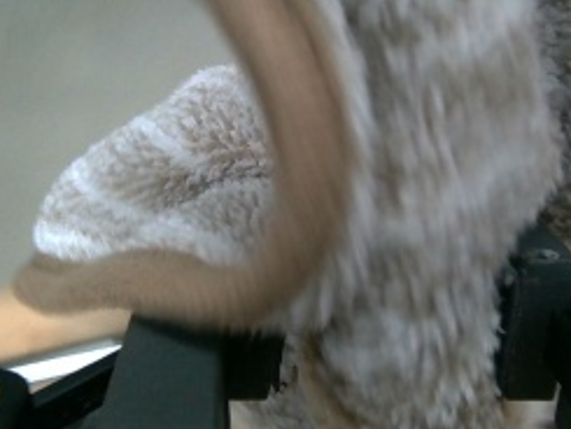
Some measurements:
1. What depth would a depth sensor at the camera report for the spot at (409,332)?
0.068m
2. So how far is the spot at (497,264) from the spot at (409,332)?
0.017m
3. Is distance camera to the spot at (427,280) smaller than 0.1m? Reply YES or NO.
YES
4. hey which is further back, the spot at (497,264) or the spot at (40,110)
The spot at (40,110)
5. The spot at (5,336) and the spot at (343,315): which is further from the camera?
The spot at (5,336)
